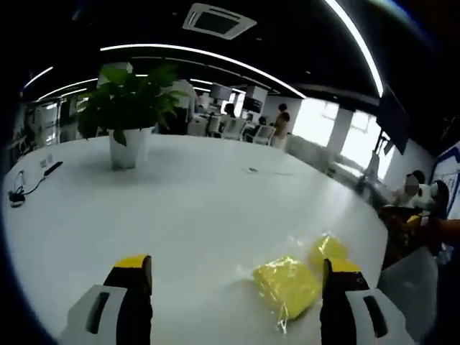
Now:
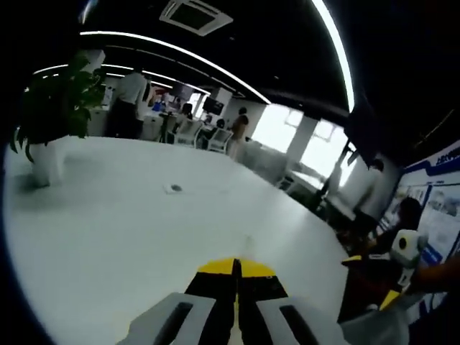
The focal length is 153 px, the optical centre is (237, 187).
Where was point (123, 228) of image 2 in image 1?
[228, 196]
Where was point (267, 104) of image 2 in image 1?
[303, 99]
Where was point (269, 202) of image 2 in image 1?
[322, 184]
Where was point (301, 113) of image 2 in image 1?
[337, 105]
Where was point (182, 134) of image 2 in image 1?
[228, 133]
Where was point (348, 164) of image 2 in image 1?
[385, 153]
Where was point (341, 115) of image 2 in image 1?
[373, 104]
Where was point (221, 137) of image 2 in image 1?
[265, 134]
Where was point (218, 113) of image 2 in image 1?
[258, 111]
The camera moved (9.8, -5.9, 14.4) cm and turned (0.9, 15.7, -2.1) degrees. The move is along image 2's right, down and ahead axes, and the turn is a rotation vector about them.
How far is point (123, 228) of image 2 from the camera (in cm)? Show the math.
In image 1: (228, 196)
Lens distortion: too large to triangulate
Depth ≈ 23.8 cm
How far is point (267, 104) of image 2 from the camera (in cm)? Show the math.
In image 1: (303, 99)
Lens distortion: too large to triangulate
Depth ≈ 512.8 cm
